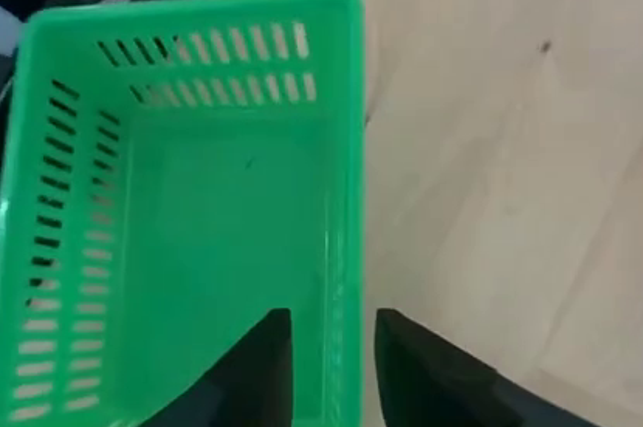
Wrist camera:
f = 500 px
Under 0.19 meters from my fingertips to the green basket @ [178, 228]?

yes

